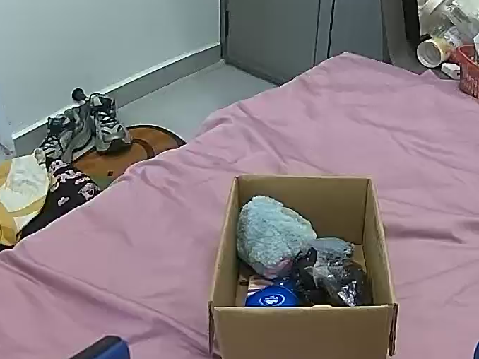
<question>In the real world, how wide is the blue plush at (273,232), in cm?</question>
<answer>about 7.3cm</answer>
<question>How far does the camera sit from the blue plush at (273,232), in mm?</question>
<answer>about 509mm</answer>
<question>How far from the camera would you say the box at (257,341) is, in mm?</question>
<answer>about 430mm</answer>
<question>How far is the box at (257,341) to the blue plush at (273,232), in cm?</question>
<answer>about 11.9cm</answer>
